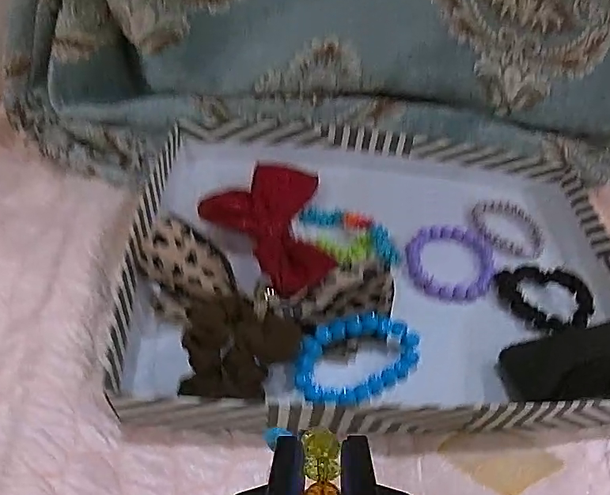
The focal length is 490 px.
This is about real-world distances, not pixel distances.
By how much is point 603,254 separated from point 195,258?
290 millimetres

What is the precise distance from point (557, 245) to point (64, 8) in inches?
17.66

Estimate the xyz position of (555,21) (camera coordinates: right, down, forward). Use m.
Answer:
(0.225, -0.219, 0.374)

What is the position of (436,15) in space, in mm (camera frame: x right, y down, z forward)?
(108, -202, 372)

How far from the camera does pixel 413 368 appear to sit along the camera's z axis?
26.3cm

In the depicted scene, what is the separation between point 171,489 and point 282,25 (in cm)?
35.7

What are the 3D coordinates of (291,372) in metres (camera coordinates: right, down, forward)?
(-0.007, 0.066, 0.250)

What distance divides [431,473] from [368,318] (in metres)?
0.090

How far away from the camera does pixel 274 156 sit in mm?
369

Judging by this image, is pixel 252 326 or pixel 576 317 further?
pixel 576 317

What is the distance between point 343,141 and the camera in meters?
0.368

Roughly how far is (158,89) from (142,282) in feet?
0.677

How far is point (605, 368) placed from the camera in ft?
0.777

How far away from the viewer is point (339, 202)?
349mm

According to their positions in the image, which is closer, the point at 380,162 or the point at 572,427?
the point at 572,427

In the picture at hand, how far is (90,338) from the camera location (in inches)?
9.74

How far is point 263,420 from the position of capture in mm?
213

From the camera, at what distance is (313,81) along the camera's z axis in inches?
15.53

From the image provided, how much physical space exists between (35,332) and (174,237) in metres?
0.099

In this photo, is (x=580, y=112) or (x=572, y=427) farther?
(x=580, y=112)

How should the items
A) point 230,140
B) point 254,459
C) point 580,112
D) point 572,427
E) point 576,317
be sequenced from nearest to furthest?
1. point 254,459
2. point 572,427
3. point 576,317
4. point 230,140
5. point 580,112

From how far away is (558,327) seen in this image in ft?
0.918

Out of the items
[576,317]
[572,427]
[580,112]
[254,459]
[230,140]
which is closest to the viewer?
[254,459]
